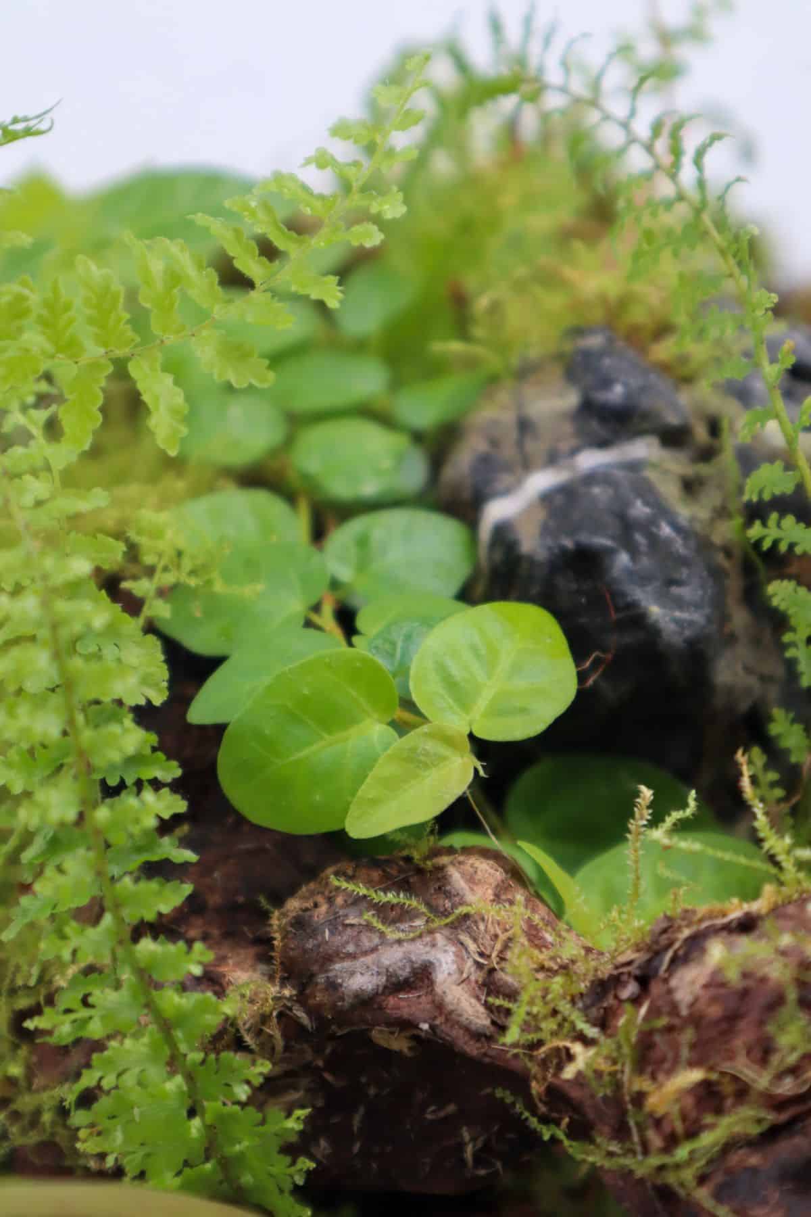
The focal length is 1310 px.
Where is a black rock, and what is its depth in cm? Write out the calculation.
Pixel: (622, 561)
Opposite edges: (534, 375), (734, 798)
Apparent size = sqrt((734 - 534)^2 + (798 - 375)^2) = 468 px
Physical size ≈ 7.1 cm
Distance = focal length * physical size / apparent size = 1310 * 7.1 / 468 = 19.9 cm
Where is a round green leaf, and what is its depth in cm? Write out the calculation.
Pixel: (587, 803)
Opposite edges: (505, 813), (687, 791)
Apparent size = sqrt((687 - 505)^2 + (813 - 791)^2) = 183 px
Physical size ≈ 2.7 cm
Distance = focal length * physical size / apparent size = 1310 * 2.7 / 183 = 19.3 cm
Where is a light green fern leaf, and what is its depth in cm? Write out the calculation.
Pixel: (161, 399)
Opposite edges: (144, 352), (176, 453)
Apparent size = sqrt((176 - 144)^2 + (453 - 352)^2) = 106 px
Physical size ≈ 1.3 cm
Distance = focal length * physical size / apparent size = 1310 * 1.3 / 106 = 16.1 cm
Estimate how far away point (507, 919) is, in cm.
16.0
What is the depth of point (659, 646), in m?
0.188
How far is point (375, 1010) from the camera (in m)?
0.157
